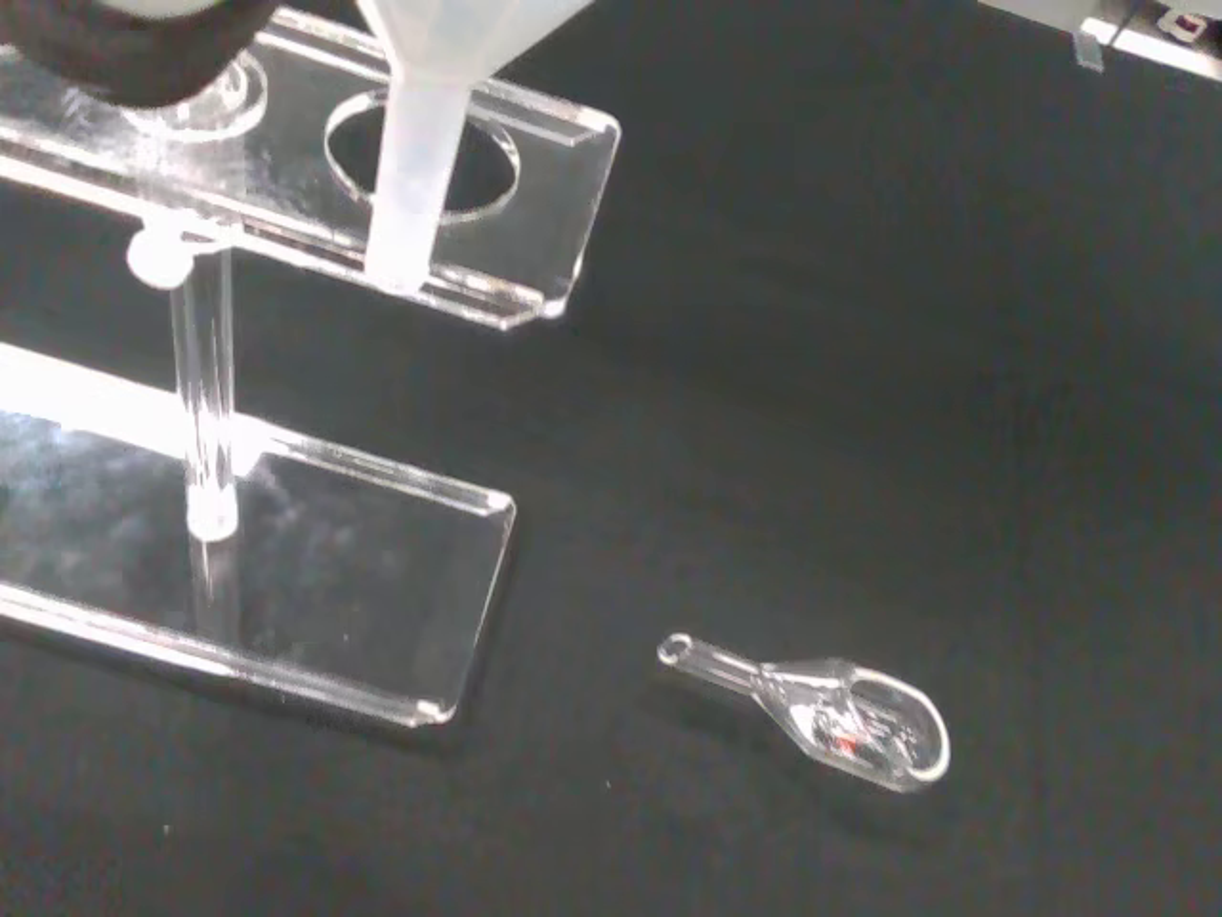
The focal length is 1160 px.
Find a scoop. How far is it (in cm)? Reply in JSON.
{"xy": [821, 698], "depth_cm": 41.7}
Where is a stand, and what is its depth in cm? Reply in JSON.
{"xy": [556, 172], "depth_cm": 28.9}
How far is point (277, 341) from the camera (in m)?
0.48
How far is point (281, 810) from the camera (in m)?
0.36
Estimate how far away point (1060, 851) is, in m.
0.42
